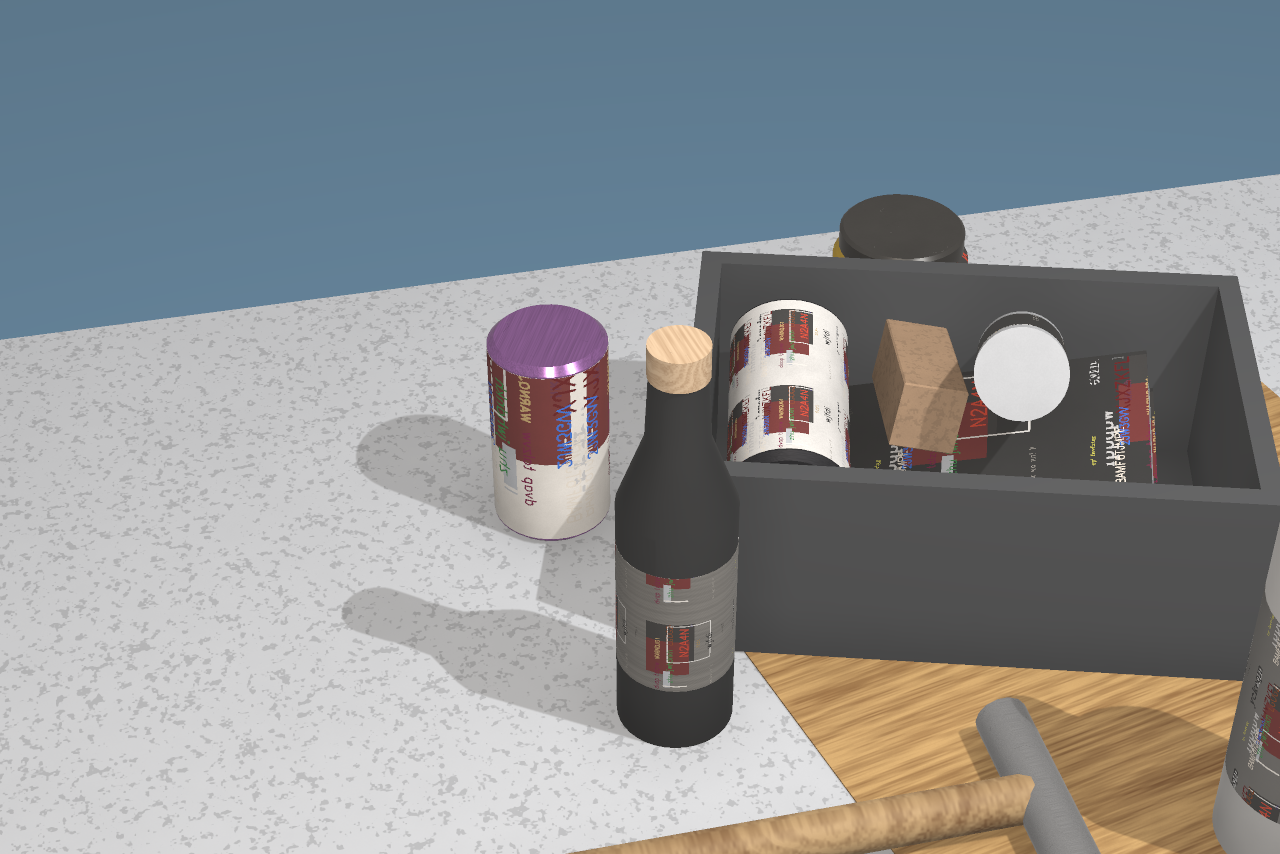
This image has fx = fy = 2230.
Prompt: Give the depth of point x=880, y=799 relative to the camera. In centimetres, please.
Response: 106.9 cm

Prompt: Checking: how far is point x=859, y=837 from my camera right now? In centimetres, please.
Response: 105.6 cm

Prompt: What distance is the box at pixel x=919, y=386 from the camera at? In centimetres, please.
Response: 115.5 cm

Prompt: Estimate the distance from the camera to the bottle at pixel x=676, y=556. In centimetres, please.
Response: 105.0 cm

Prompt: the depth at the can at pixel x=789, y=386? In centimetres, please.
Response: 118.9 cm

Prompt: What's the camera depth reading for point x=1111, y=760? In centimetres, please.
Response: 112.1 cm

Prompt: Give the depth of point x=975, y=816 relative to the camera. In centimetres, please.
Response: 106.6 cm

